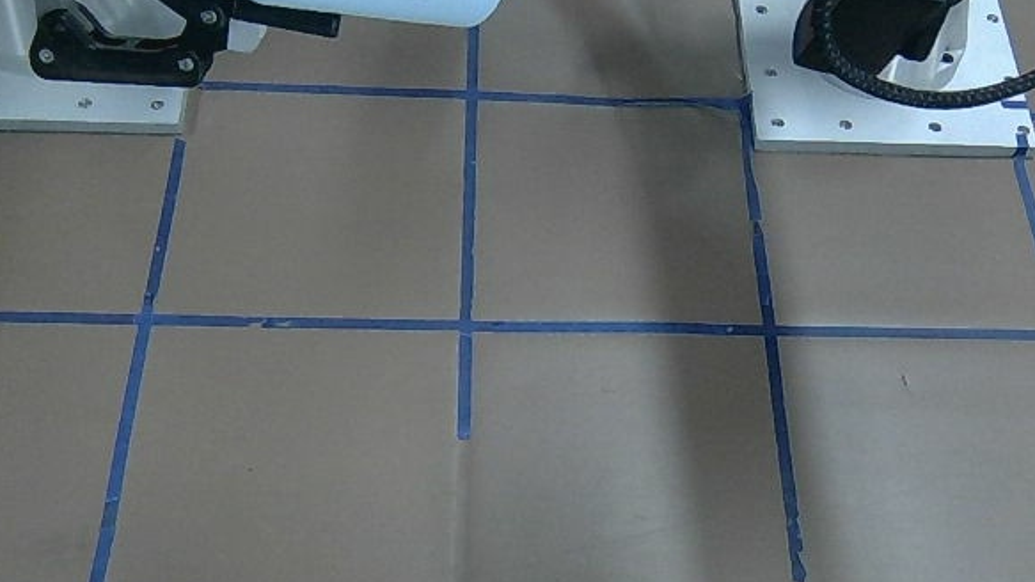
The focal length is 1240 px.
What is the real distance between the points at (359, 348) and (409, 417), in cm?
7.5
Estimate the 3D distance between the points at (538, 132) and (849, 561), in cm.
46.2
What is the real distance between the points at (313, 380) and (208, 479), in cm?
10.9
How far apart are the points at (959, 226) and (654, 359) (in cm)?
29.9
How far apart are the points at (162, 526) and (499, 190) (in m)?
0.389
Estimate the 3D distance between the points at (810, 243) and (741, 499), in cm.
25.2
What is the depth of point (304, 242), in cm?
99.9
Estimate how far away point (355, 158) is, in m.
1.045
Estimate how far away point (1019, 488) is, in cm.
92.1
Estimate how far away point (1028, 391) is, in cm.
96.2
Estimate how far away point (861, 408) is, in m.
0.948
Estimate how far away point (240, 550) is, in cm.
86.5
